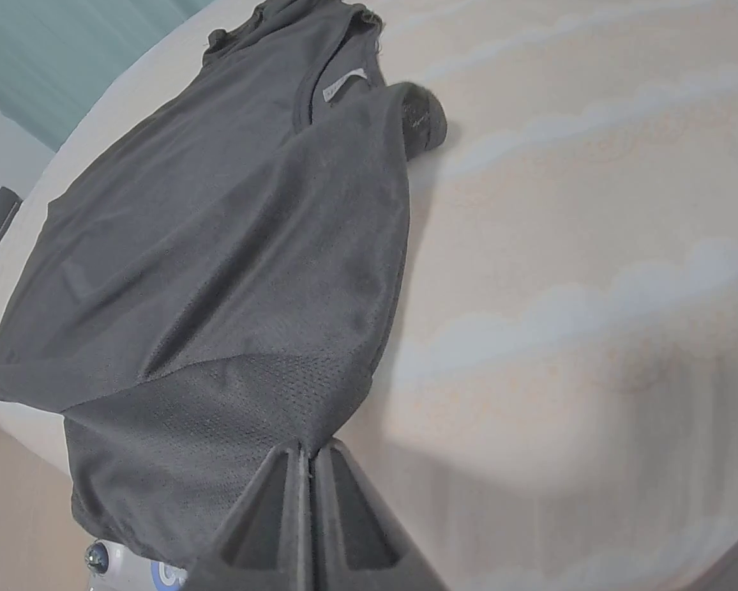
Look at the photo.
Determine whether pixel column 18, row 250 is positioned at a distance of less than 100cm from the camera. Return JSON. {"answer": true}
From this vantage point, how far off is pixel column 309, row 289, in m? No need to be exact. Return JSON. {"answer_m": 0.13}
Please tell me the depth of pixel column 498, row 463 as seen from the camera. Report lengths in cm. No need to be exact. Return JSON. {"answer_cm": 9}
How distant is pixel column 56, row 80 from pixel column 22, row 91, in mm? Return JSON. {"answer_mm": 325}
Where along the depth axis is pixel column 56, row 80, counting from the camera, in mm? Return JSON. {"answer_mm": 1197}
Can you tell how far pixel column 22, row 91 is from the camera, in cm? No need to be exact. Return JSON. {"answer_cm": 115}
